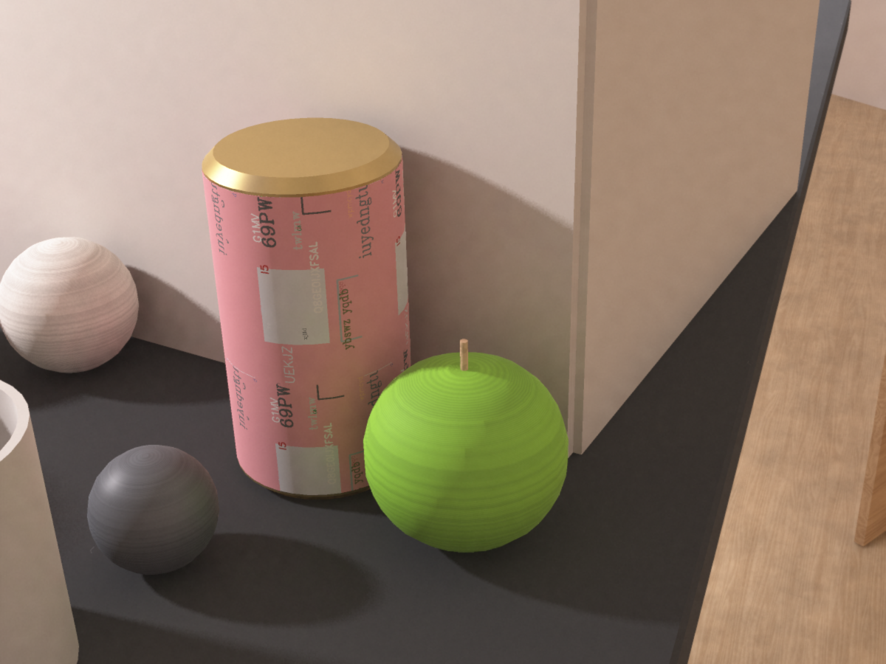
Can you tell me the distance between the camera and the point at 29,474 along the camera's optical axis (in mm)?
332

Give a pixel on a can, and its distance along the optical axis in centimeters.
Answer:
[308, 294], 39.7 centimeters

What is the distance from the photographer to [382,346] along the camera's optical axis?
0.42m

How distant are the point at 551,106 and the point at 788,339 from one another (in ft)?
5.81

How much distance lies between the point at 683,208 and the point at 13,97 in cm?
28.5

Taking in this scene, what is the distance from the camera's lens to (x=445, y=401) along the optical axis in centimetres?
38.3

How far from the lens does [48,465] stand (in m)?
0.46

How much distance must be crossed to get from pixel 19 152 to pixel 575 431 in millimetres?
271

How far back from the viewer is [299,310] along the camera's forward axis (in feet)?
1.31

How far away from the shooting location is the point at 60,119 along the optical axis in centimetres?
51.4

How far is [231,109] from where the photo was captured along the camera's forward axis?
46.6cm

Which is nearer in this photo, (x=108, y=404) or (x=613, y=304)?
(x=613, y=304)

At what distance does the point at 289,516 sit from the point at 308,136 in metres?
0.13

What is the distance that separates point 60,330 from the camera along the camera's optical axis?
492 mm

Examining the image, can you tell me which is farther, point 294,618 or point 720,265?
point 720,265

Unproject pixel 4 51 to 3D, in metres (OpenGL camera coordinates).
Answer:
(-0.182, 0.117, -0.514)

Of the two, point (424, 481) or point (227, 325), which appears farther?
point (227, 325)

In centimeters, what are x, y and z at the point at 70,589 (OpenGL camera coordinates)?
(-12.0, -8.3, -40.0)
